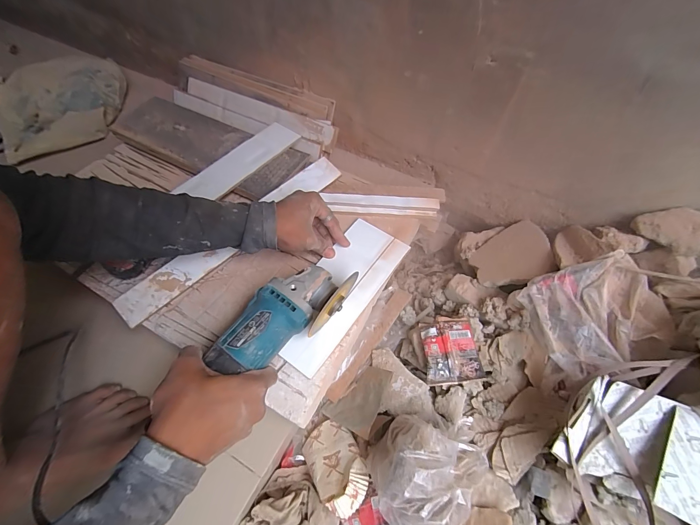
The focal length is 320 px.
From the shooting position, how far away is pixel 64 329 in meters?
0.497

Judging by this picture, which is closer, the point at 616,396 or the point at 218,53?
the point at 616,396

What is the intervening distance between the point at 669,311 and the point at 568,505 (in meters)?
0.295

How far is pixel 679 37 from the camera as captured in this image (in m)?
0.345

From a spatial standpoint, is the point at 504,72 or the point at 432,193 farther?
the point at 432,193

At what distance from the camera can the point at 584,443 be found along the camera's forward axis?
387 millimetres

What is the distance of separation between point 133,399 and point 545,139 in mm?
718

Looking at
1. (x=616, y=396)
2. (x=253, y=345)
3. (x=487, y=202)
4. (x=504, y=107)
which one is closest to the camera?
(x=253, y=345)

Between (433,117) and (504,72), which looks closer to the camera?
(504,72)

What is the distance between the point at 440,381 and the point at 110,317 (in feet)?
1.781

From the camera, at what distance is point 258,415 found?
0.322 metres

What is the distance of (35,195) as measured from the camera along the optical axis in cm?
32.2

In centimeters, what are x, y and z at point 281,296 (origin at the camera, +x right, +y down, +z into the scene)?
(-7.9, 3.9, 36.6)

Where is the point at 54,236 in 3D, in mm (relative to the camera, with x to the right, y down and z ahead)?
(-307, -27, 334)

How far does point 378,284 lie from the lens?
1.548ft

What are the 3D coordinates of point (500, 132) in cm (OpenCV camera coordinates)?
(24.6, -21.2, 52.4)

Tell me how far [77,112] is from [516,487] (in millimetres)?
1045

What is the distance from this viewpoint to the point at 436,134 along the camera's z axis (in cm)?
57.6

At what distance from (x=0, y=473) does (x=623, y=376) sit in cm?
70.4

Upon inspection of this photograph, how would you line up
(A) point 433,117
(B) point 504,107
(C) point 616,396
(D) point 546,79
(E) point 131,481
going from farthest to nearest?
1. (A) point 433,117
2. (B) point 504,107
3. (D) point 546,79
4. (C) point 616,396
5. (E) point 131,481

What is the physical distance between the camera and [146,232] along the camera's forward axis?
1.213ft

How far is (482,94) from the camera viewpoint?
19.45 inches

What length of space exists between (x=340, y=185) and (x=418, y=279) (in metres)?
0.270
